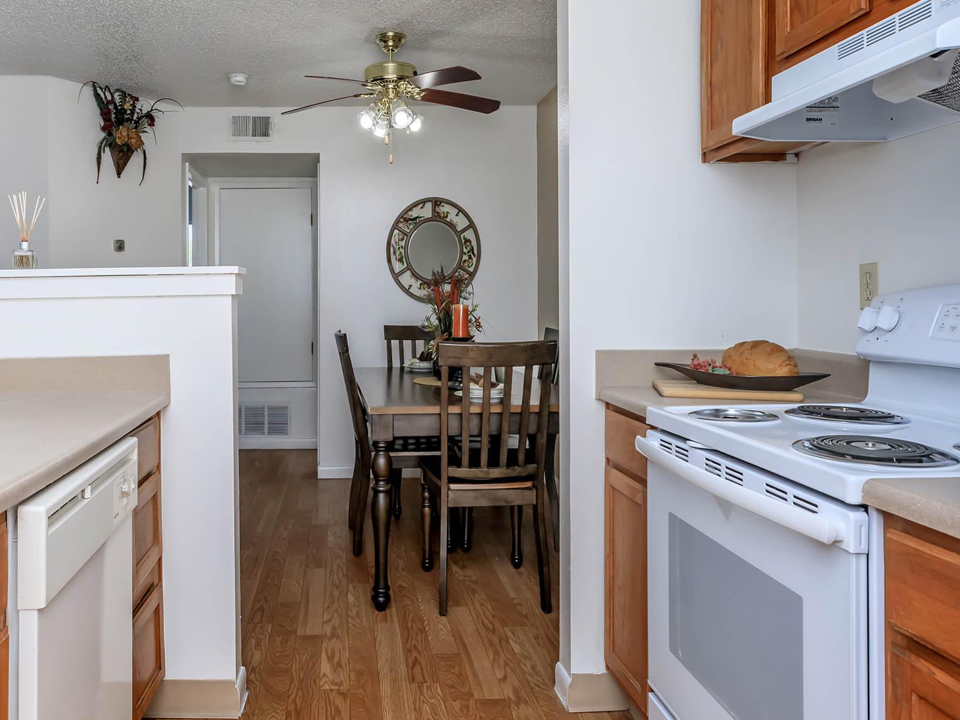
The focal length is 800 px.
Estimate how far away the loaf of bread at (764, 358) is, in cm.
208.6
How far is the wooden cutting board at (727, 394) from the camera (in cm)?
202.0
